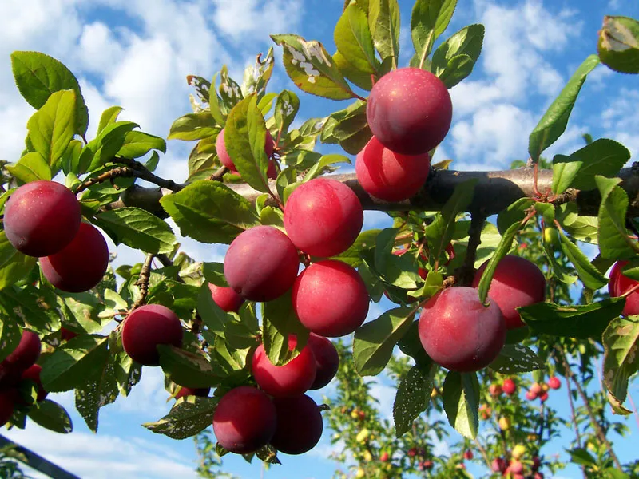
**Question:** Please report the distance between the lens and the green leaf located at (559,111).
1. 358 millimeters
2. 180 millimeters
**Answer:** 1. 358 millimeters

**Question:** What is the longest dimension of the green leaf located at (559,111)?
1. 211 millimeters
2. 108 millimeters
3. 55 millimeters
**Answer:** 3. 55 millimeters

